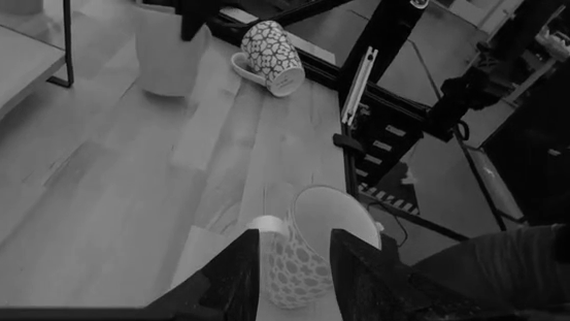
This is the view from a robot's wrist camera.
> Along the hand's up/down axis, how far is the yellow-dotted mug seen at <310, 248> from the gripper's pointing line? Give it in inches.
Down by 2.9 inches
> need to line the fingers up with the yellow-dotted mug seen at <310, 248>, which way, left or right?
Right
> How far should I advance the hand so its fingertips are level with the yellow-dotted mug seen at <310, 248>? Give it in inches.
5.0 inches
